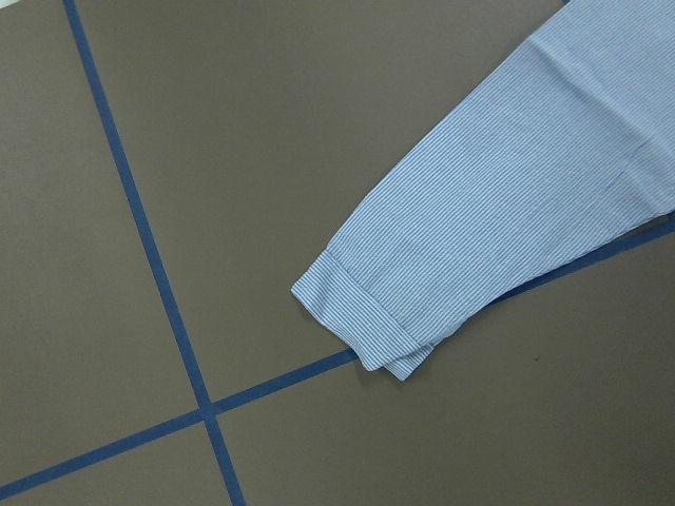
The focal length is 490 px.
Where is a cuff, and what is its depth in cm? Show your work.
Position in the image: (327, 290)
Edge pixels: (307, 270), (396, 359)
Apparent size = √((396 - 307)² + (359 - 270)²) = 126 px
True size ≈ 9.8 cm
Distance = focal length · true size / apparent size = 490 · 9.8 / 126 = 38.1 cm
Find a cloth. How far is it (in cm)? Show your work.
Position in the image: (552, 160)
Edge pixels: (450, 113), (585, 253)
Apparent size = √((585 - 450)² + (253 - 113)²) = 194 px
True size ≈ 15.4 cm
Distance = focal length · true size / apparent size = 490 · 15.4 / 194 = 38.9 cm
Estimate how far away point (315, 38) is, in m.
0.420
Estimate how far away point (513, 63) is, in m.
0.405
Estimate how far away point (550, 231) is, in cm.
38.6
